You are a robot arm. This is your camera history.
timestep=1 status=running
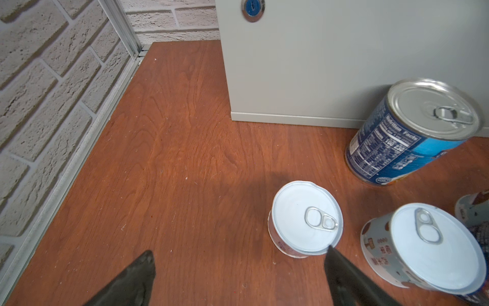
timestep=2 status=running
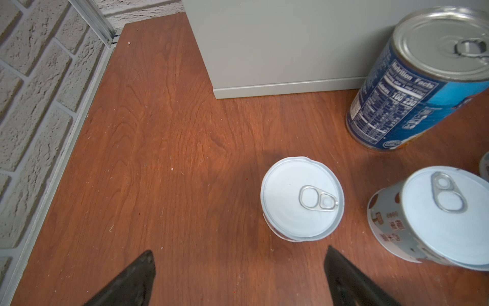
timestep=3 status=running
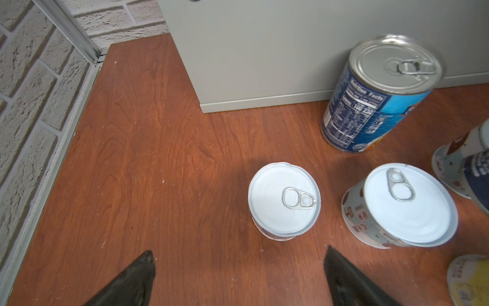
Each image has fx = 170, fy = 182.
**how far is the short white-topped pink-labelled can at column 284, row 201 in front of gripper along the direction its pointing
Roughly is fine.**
Looks like 3 in.

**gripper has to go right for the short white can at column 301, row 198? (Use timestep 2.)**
yes

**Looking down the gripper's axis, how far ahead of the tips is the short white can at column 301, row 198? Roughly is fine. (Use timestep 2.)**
About 3 in, forward only.

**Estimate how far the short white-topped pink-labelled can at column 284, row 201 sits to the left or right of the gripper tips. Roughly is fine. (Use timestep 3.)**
It comes to 2 in to the right.

